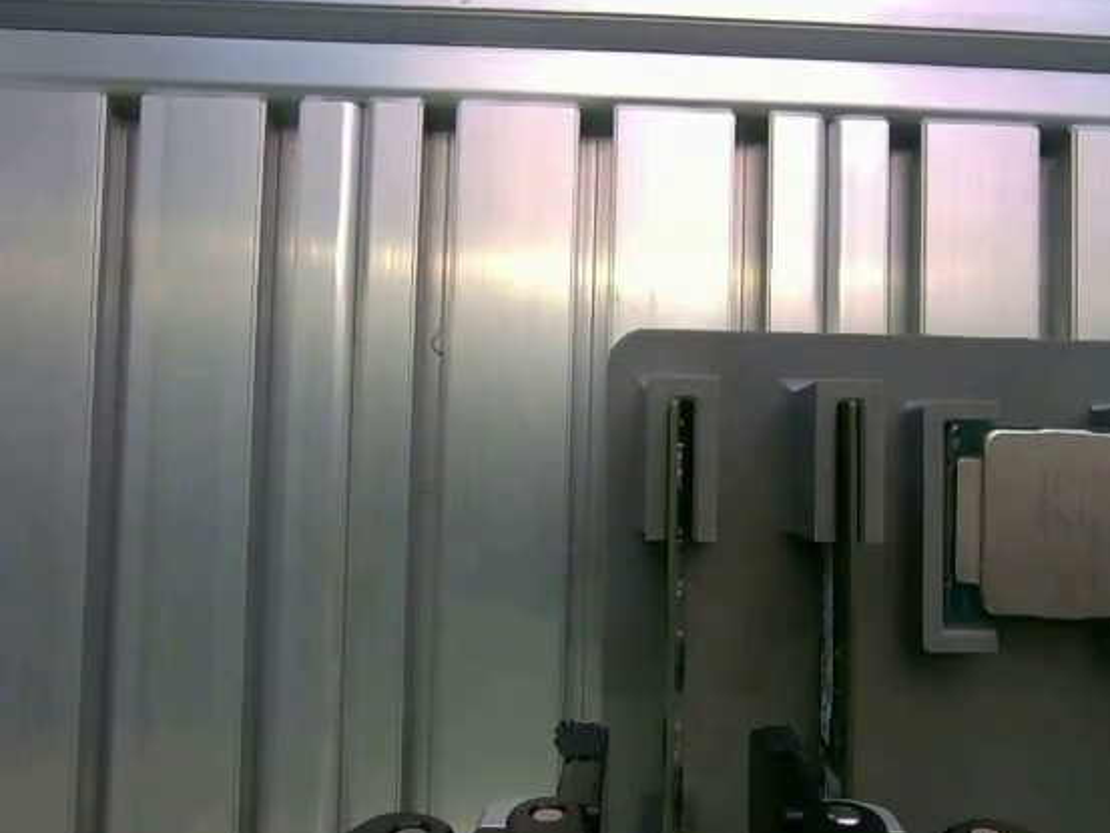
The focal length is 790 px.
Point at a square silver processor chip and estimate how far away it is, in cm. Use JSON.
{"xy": [1064, 490], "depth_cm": 18.0}
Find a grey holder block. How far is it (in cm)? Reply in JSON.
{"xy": [813, 400], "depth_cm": 17.2}
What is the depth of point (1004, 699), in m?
0.191
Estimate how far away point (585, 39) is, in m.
0.203
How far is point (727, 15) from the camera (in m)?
0.203
